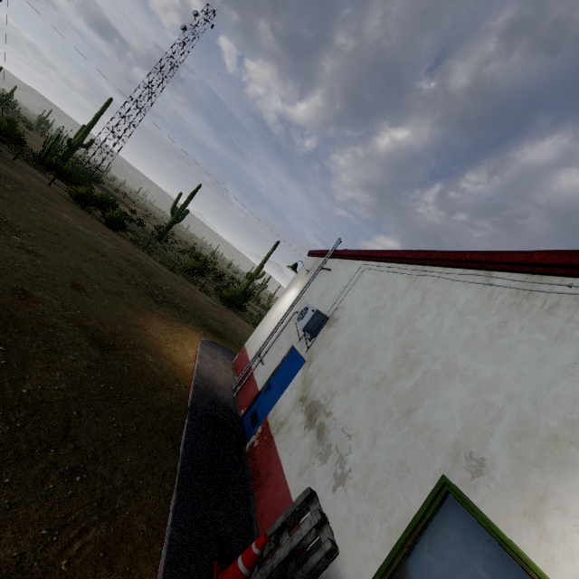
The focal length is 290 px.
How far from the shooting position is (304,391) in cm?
549

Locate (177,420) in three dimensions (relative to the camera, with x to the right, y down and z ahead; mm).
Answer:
(-2096, 2452, 5430)

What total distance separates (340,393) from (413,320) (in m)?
1.61

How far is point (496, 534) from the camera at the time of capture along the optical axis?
2146 mm

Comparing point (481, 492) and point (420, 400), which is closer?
point (481, 492)

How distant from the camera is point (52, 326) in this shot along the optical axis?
5496mm

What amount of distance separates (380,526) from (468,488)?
99 cm

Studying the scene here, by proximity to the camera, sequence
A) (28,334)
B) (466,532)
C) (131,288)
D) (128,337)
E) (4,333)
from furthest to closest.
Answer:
(131,288), (128,337), (28,334), (4,333), (466,532)

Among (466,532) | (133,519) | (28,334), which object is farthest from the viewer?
(28,334)

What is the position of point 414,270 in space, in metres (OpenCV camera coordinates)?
(2.13, -0.33, 4.93)

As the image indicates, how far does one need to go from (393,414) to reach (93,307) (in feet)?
24.2

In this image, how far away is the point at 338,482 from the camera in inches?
142

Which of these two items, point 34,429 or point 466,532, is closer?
point 466,532

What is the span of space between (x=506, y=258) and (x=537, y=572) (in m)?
2.90

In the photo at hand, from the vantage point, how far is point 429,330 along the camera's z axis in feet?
12.7

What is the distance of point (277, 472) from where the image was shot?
15.4 feet

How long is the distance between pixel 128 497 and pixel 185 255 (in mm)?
49381

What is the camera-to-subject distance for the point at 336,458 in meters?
3.87

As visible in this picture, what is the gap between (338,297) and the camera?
6.66 metres

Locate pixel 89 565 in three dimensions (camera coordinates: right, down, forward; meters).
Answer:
(-1.82, 2.52, 2.63)

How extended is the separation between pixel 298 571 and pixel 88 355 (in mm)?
4849

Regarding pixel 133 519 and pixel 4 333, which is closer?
pixel 133 519

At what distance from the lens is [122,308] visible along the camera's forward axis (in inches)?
334
